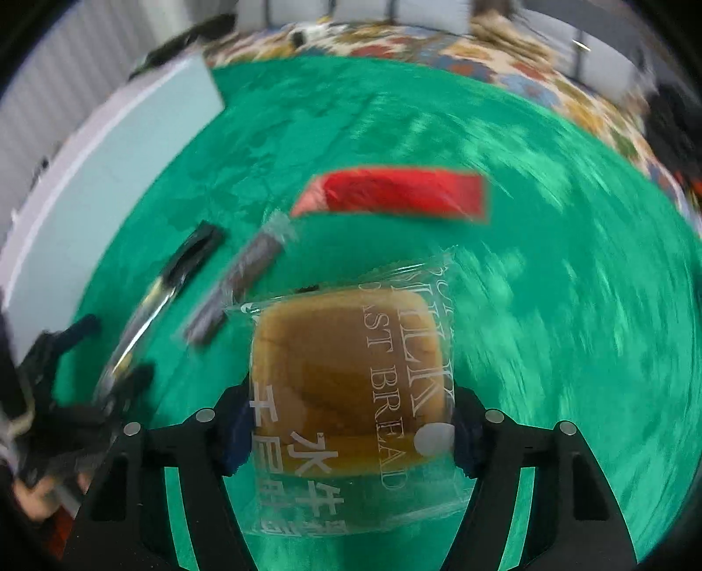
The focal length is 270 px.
What's the distance to the spot at pixel (182, 408) from the camera position? [cm] No need to be exact. Leave out the unit. 14
Now find how far the spot at pixel (417, 416) is from the spot at pixel (182, 408). [cm] No need to be exact. Leave out the unit. 15
farther from camera: the spot at pixel (354, 335) than the spot at pixel (213, 75)? Nope
